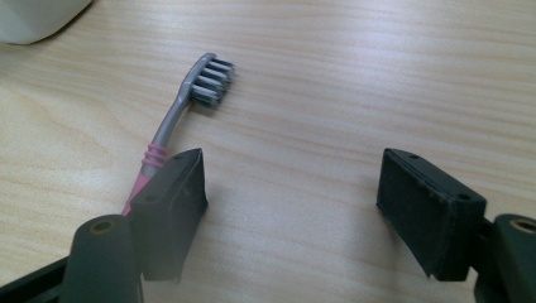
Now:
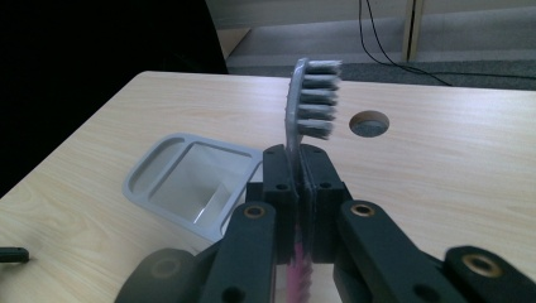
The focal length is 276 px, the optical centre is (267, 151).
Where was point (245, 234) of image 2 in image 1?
on the gripper
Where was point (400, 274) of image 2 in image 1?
on the gripper
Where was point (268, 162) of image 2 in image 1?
on the gripper
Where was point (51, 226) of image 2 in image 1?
out of view
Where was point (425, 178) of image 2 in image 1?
out of view
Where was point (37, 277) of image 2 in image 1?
out of view
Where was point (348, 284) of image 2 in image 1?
on the gripper
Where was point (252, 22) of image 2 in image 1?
out of view
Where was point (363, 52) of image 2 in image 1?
out of view
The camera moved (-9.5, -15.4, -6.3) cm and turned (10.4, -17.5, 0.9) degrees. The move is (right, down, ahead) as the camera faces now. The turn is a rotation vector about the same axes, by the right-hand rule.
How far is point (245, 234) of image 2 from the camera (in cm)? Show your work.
In image 1: it moves with the camera, so can't triangulate
Depth by eye ≈ 6.2 cm
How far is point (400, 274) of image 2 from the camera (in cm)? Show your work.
In image 1: it moves with the camera, so can't triangulate
Depth by eye ≈ 5.0 cm
